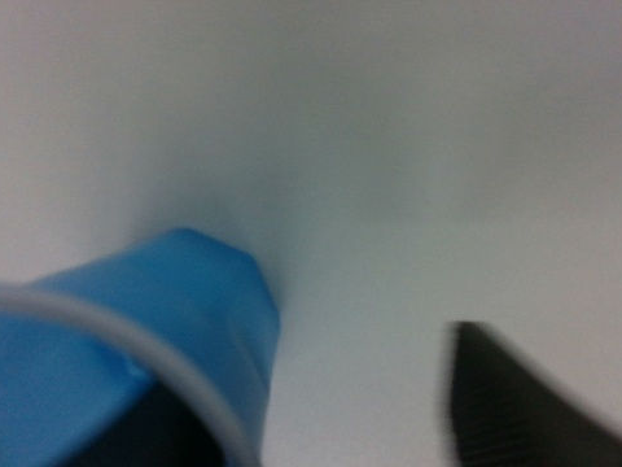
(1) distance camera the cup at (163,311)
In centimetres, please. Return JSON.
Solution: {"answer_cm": 14.5}
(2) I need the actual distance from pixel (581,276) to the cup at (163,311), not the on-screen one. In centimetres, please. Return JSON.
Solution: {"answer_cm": 10.3}
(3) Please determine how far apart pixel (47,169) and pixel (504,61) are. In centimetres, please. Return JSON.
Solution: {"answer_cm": 11.5}
